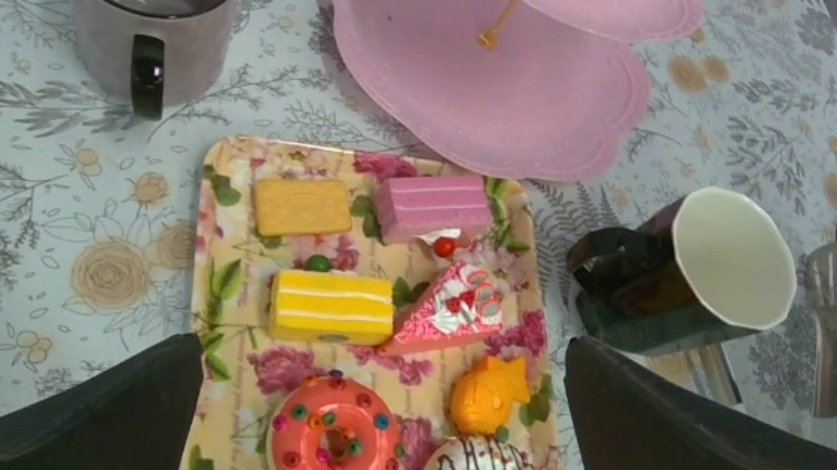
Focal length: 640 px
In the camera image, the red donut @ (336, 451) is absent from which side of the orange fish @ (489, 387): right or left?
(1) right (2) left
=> 1
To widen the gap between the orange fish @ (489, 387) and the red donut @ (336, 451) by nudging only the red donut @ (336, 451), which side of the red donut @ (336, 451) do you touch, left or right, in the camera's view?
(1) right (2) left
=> 1
